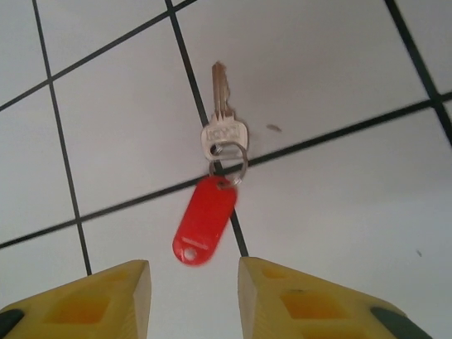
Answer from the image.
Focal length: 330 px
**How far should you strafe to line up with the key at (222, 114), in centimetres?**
That's 1.6 cm right.

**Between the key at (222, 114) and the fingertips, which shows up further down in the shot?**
In the shot, the fingertips appear further down.

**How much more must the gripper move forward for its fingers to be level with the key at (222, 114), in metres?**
0.096 m along the approach axis.

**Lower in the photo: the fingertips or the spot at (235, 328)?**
In the photo, the spot at (235, 328) appears lower than the fingertips.

